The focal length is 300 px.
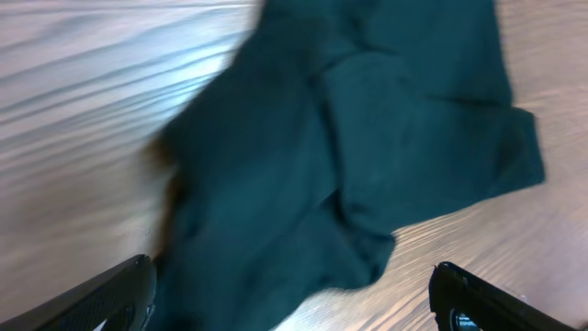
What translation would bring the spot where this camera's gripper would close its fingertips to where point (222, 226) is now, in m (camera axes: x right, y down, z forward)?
(-0.050, 0.009, 0.117)

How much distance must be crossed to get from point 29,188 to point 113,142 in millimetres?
51

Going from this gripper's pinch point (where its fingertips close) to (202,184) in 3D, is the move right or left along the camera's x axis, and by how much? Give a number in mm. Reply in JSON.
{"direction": "left", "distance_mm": 61}

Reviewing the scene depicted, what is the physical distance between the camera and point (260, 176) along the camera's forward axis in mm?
215

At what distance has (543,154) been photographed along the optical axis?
0.393 m

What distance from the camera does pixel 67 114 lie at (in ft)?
0.578

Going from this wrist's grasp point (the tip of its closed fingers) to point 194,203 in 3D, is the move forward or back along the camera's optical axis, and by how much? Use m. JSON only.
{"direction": "forward", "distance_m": 0.107}

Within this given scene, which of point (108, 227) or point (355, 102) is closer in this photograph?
point (108, 227)

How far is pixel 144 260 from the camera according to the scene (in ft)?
0.296

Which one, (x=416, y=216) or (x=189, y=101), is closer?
(x=189, y=101)

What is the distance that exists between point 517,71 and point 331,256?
1.064 feet

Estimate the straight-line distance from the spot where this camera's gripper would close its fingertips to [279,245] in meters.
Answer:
0.146

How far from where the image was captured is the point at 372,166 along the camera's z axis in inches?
10.71

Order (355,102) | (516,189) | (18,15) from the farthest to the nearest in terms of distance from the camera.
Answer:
1. (516,189)
2. (355,102)
3. (18,15)

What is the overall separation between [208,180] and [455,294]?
0.160m

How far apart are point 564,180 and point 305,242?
0.413 m

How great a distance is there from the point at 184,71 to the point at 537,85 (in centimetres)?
42.6

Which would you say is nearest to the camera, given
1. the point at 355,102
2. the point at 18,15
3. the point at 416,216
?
the point at 18,15

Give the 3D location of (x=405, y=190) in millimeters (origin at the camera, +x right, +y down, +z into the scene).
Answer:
(107, 23, 287)

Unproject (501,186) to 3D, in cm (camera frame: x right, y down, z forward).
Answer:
(22.9, 2.2, 32.8)

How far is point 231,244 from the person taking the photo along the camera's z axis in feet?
0.716

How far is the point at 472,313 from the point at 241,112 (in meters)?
0.179

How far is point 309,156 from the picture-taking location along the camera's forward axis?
23.7 centimetres

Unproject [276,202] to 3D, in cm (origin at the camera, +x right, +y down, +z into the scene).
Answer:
(-1.4, 2.8, 22.8)

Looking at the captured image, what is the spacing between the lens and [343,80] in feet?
0.835

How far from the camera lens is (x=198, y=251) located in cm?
20.7

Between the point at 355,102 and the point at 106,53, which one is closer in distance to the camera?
the point at 106,53
